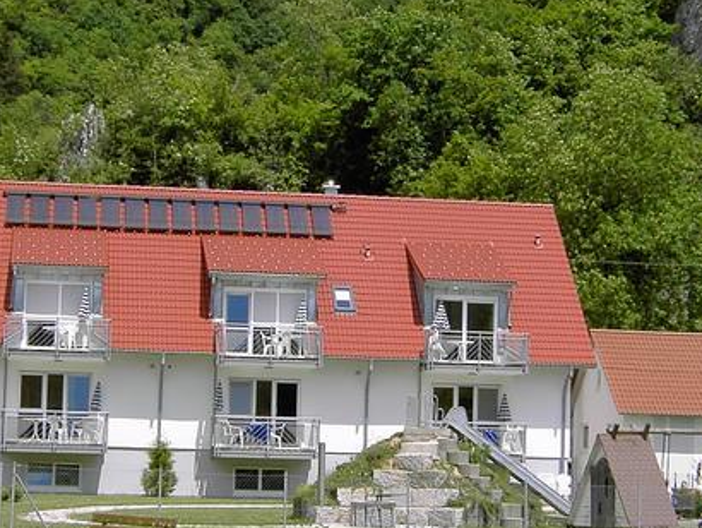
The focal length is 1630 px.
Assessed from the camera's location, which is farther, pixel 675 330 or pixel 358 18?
pixel 358 18

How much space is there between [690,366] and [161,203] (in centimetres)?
1564

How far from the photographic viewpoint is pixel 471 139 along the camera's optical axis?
60812 millimetres

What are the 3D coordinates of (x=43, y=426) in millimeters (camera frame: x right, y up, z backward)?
(-7777, -4095, -40959)

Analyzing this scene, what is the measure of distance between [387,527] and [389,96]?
31.2 meters

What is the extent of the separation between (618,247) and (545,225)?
563 cm

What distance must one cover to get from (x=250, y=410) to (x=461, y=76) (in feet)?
74.8

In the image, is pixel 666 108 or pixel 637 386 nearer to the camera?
pixel 637 386

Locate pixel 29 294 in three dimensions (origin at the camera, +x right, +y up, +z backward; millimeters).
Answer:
(-8316, -781, -42098)

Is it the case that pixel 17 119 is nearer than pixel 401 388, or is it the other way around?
pixel 401 388

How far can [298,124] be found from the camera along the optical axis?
63.1 m

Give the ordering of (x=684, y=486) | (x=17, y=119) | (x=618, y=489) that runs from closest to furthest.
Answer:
1. (x=618, y=489)
2. (x=684, y=486)
3. (x=17, y=119)

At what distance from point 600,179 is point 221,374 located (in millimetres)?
16874

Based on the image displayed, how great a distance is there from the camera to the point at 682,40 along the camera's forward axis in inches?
2695

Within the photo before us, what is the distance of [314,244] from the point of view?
146 feet

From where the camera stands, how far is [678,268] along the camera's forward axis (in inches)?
2080

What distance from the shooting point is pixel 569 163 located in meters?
53.0

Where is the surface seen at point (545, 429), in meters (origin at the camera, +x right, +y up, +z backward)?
(5.25, -4.46, -43.76)

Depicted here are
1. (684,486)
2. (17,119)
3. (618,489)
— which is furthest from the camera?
(17,119)

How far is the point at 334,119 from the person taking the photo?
62.5 meters

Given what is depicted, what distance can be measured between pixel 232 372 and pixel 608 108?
17752 millimetres

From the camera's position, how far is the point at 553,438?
144 ft

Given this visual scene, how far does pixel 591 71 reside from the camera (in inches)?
2398
